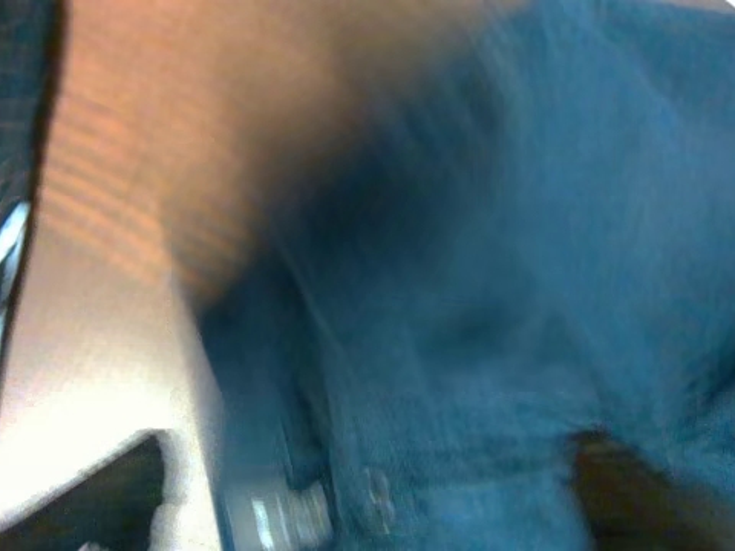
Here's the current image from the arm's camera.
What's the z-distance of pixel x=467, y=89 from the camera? Around 28.9 centimetres
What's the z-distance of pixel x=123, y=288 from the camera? Around 23.7 centimetres
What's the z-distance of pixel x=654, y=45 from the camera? Around 32.9 centimetres
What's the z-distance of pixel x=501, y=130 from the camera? Around 29.5 centimetres
